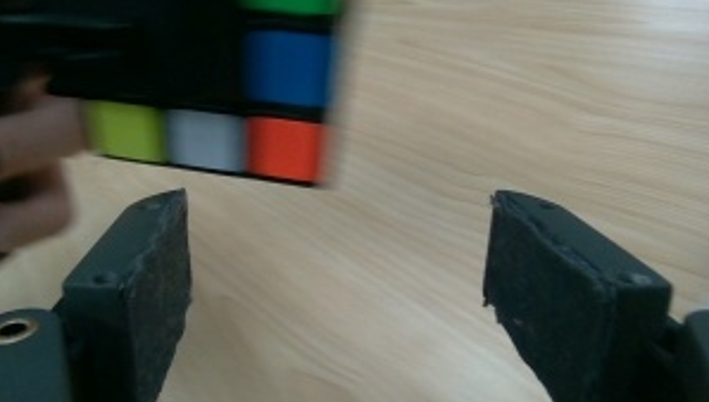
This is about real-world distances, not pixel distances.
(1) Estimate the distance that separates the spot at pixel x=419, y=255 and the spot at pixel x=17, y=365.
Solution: 17.9 centimeters
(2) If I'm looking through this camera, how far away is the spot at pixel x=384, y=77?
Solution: 35.7 centimeters
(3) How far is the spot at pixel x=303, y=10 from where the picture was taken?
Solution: 7.5 centimeters
